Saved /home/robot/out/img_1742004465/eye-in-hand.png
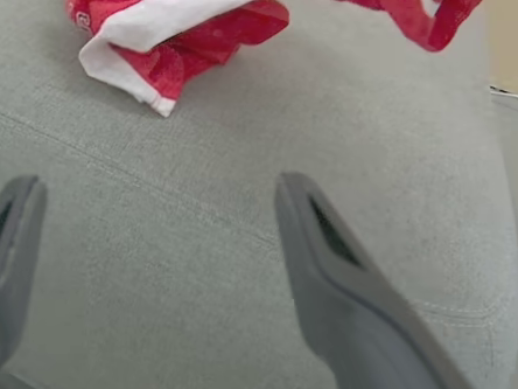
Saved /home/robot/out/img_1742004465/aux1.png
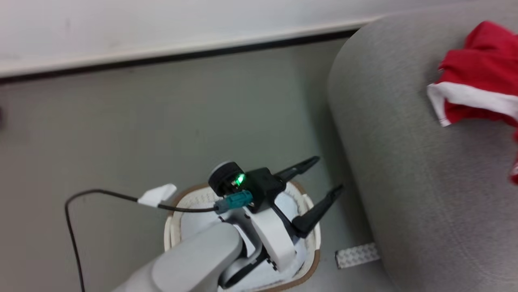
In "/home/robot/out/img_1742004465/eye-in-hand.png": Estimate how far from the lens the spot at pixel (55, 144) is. 37.4 centimetres
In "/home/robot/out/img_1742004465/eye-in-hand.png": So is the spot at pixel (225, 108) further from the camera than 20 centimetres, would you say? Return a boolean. true
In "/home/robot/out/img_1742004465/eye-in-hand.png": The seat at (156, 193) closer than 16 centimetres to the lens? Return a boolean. false
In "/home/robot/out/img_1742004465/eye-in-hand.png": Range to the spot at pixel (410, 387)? 7.3 centimetres
